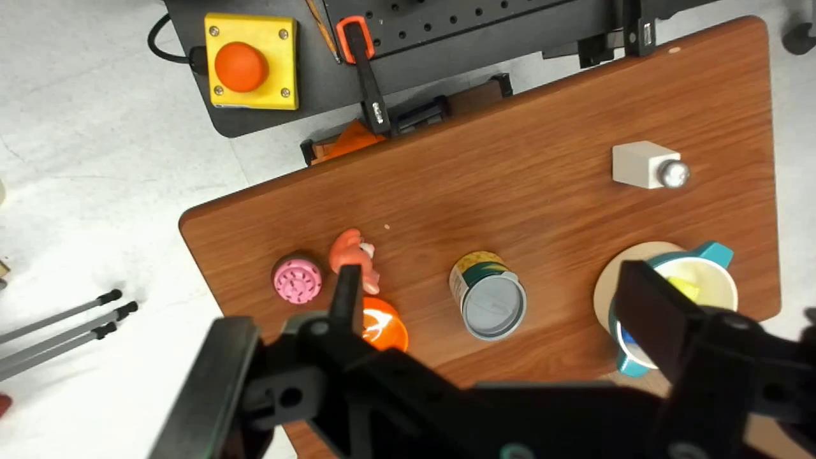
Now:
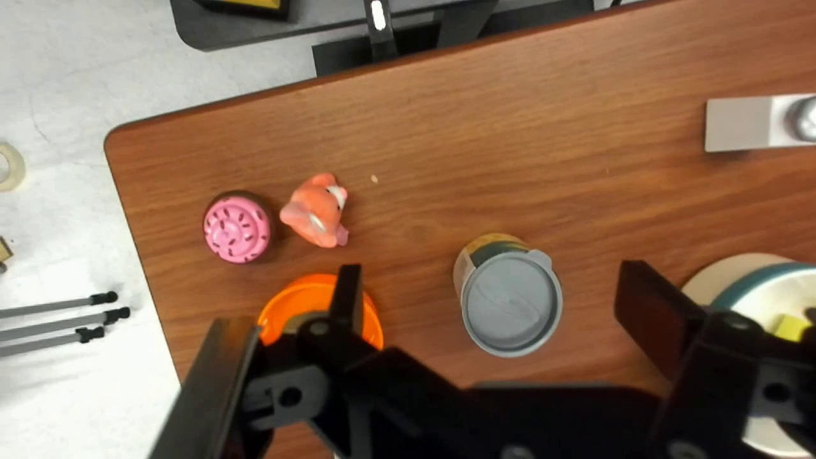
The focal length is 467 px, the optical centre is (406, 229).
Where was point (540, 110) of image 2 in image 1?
[500, 165]
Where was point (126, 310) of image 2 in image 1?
[134, 304]
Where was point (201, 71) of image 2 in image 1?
[165, 74]
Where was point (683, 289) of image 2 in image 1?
[604, 273]
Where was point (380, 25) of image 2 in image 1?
[379, 120]
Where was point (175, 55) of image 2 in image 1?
[136, 63]
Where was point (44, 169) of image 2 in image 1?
[24, 186]
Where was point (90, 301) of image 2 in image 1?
[99, 302]
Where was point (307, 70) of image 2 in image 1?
hidden
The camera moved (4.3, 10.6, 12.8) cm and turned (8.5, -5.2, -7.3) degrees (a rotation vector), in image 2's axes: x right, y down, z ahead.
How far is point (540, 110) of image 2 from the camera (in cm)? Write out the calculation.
Same point in image 1: (500, 165)
Lens distortion: small
Without the rotation = (500, 165) rotated by (-8.5, 5.2, 7.3) degrees = (547, 249)
Disparity in y = 249 − 110 = 139 px
Pixels from centre = 249 − 229 = 20 px
Depth = (focal length × move down − pixels from centre × move ahead) / disparity = (467 × 10.6 − 20 × 12.8) / 139 = (4950.2 − 256) / 139 = 4694.2 / 139 = 33.8 cm
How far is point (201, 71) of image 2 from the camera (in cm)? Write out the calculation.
Same point in image 1: (165, 74)
Lens distortion: small
Without the rotation = (165, 74) rotated by (-8.5, 5.2, 7.3) degrees = (240, 128)
Disparity in y = 128 − 71 = 57 px
Pixels from centre = 128 − 229 = -101 px
Depth = (focal length × move down − pixels from centre × move ahead) / disparity = (467 × 10.6 − (-101) × 12.8) / 57 = (4950.2 − (-1292.8)) / 57 = 6243 / 57 = 109.5 cm
